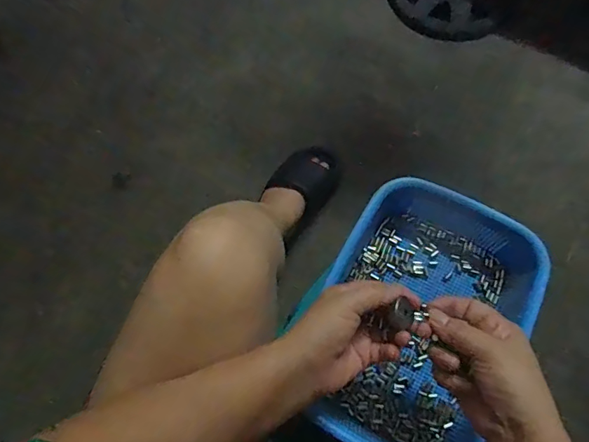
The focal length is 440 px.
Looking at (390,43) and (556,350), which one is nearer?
(556,350)

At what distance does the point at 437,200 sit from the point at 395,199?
0.053 metres

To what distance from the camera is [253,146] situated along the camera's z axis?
42.79 inches

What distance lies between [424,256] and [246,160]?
645 millimetres

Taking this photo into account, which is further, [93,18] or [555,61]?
[93,18]

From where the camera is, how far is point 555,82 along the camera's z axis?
900 mm

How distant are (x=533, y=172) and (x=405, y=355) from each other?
23.92 inches

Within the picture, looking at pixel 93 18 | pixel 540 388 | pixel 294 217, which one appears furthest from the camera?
pixel 93 18

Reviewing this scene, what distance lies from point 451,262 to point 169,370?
354 millimetres

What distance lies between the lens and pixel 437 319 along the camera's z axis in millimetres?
378

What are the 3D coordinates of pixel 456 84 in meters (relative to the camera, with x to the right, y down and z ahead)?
(0.367, -0.308, 0.985)

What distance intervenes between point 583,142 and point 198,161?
84.3 centimetres

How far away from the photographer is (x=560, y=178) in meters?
0.884

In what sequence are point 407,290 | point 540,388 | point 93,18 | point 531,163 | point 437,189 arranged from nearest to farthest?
point 540,388 → point 407,290 → point 437,189 → point 531,163 → point 93,18

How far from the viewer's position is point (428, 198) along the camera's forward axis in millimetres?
561

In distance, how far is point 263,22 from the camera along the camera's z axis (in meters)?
1.006

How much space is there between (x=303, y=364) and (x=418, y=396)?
0.211m

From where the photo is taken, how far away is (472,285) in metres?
0.533

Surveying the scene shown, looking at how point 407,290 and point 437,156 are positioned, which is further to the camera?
point 437,156

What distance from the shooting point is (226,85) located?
1049 millimetres

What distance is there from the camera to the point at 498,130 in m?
0.959

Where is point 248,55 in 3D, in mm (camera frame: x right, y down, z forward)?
(-108, -389, 1031)

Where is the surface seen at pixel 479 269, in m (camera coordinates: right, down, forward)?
(0.227, 0.059, 0.538)
